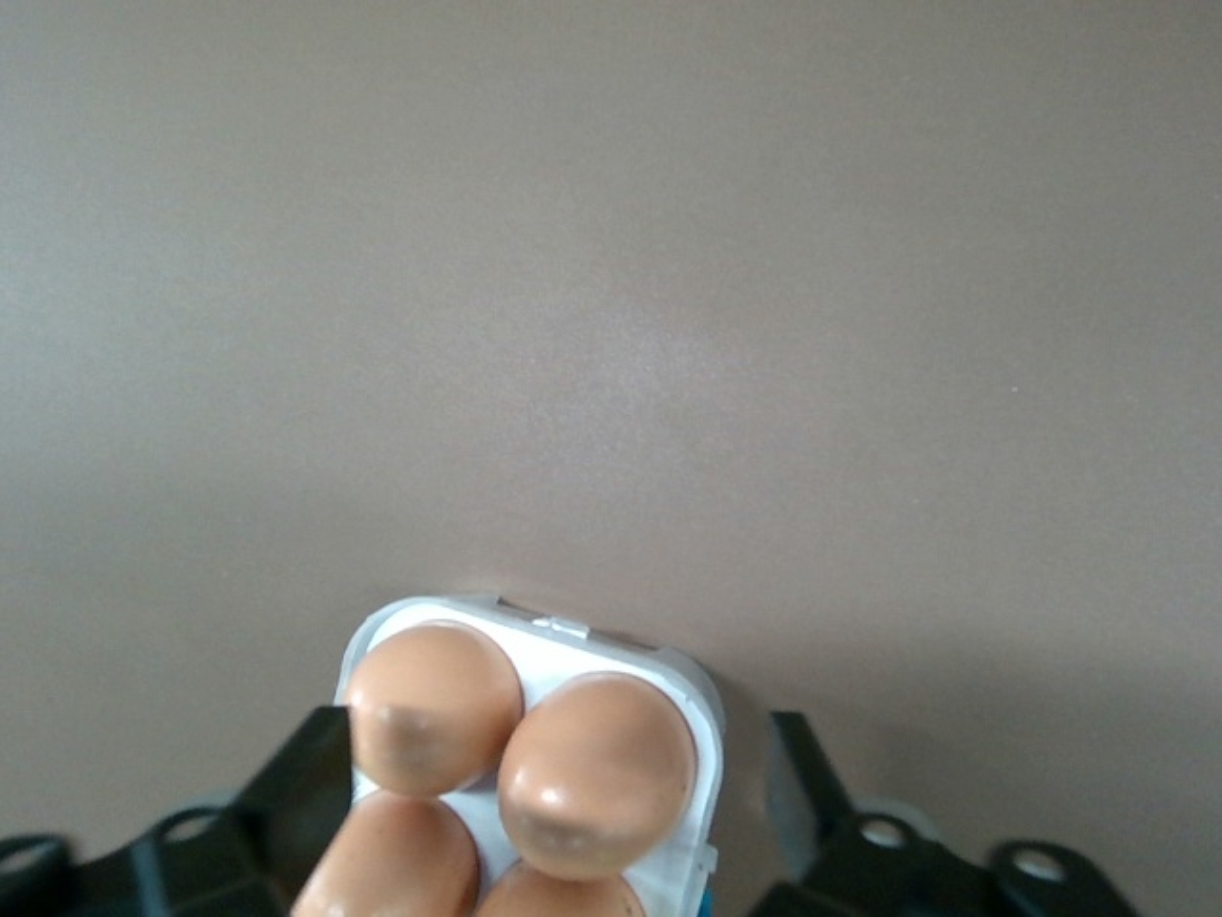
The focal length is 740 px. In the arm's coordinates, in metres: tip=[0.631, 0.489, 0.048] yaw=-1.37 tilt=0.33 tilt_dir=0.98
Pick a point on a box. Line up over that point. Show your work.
Box: at (554, 654)
Going straight down, the gripper lands at: (566, 730)
Gap right in the picture ≈ -0.011 m
Gap up in the picture ≈ 0.013 m
Picture right, in the arm's axes = (cos(yaw), sin(yaw)) = (cos(-1.37), sin(-1.37)) = (0.199, -0.980)
Picture up, in the arm's axes = (-sin(yaw), cos(yaw)) = (0.980, 0.199)
Move = gap right × picture right + gap up × picture up = -0.011 × (0.199, -0.980) + 0.013 × (0.980, 0.199) = (0.011, 0.013) m
New position = tip + move = (0.631, 0.489) + (0.011, 0.013) = (0.642, 0.502) m
Distance to move = √(0.011² + 0.013²) = 0.017 m
Already lined up (within 0.02 m)? 0.017 < 0.02, so yes
